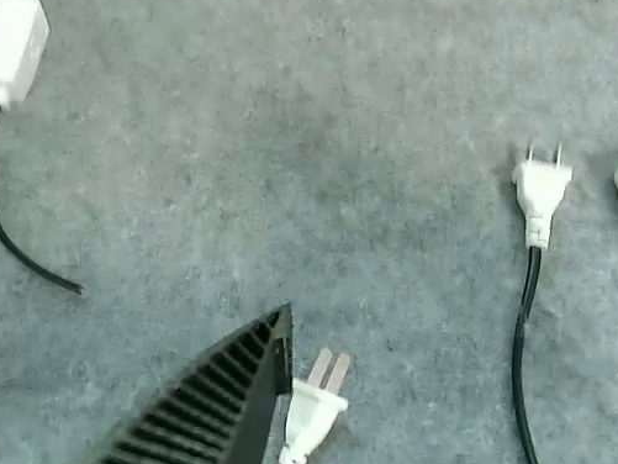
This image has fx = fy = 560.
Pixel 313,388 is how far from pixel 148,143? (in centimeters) Approx. 14.9 cm.
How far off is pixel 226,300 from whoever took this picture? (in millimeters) Approx. 241 mm.
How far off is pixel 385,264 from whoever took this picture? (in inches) Approx. 9.6 in.
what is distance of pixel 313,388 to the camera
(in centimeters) Approx. 20.8 cm.
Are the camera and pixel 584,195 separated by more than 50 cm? No.
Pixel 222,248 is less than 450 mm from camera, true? Yes.
